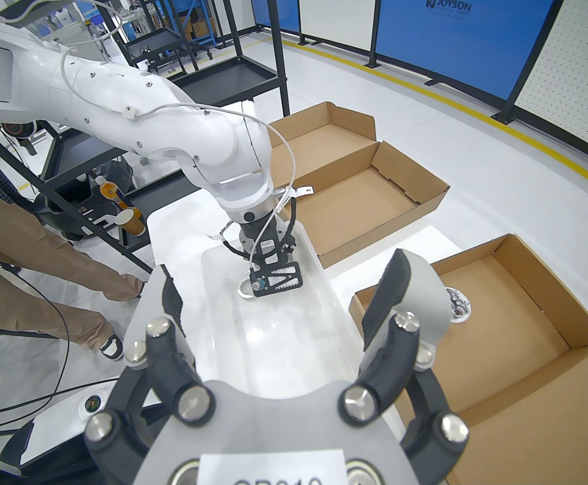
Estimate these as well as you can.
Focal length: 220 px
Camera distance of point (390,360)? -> 0.07m.
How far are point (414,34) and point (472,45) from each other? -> 0.47m.
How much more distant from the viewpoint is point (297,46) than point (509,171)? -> 1.42m.
